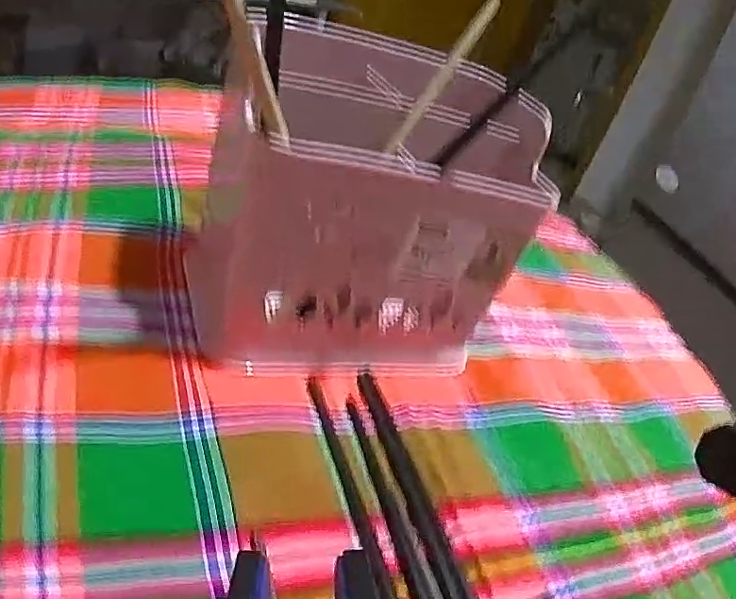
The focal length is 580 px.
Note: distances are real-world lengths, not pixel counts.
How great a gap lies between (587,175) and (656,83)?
2.286 feet

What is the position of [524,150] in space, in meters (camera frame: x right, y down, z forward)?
(0.081, -0.079, 0.289)

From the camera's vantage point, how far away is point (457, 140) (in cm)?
22.5

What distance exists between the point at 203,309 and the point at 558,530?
0.20 m

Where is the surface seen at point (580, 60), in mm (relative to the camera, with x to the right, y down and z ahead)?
(1508, -1739, 3689)

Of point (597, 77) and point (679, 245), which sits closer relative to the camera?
point (679, 245)

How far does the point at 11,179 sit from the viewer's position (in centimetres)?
31.0

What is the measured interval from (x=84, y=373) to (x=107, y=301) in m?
0.05

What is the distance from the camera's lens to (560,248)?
505 millimetres

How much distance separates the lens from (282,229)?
225mm

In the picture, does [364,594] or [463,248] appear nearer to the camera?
[364,594]

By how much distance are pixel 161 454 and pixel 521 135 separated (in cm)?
23.2

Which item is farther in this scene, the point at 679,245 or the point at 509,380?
the point at 679,245

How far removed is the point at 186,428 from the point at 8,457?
73 millimetres

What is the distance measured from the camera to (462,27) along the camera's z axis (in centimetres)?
185.0

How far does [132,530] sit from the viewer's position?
6.98 inches

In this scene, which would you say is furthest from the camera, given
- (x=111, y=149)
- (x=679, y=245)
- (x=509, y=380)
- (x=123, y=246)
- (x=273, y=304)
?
(x=679, y=245)

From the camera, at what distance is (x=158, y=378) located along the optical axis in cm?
23.5

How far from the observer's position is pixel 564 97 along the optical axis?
12.390 ft

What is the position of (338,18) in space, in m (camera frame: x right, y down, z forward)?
(-0.065, -0.821, 1.543)

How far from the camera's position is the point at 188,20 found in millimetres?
1512

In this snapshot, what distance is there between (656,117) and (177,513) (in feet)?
10.45

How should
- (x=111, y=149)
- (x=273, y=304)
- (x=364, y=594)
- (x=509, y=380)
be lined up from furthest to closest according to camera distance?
(x=111, y=149)
(x=509, y=380)
(x=273, y=304)
(x=364, y=594)
